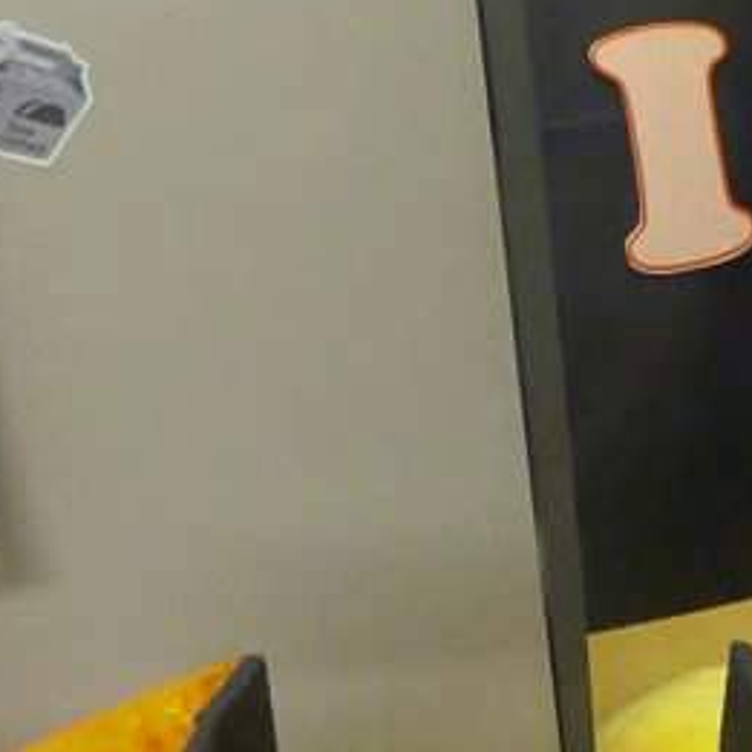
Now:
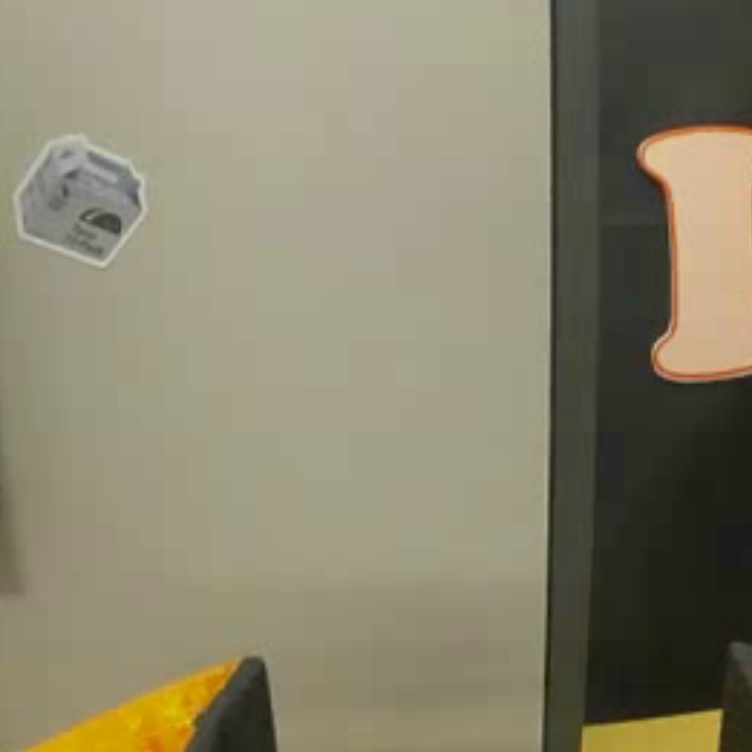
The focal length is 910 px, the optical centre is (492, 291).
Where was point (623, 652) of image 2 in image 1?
[624, 552]
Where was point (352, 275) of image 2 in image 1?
[293, 133]
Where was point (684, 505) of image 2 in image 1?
[669, 393]
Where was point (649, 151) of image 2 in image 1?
[600, 51]
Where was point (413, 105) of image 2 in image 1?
out of view
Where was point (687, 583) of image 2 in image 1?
[682, 472]
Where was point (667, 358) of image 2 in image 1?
[640, 251]
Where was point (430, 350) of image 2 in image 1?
[376, 199]
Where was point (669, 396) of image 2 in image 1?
[645, 287]
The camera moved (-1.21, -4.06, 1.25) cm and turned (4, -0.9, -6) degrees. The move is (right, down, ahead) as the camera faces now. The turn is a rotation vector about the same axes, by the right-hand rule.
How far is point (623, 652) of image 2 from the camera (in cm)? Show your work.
Same point in image 1: (624, 552)
Lens distortion: too large to triangulate
Depth: about 95.9 cm
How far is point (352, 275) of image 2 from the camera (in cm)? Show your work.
Same point in image 1: (293, 133)
Lens distortion: too large to triangulate
Depth: about 29.5 cm
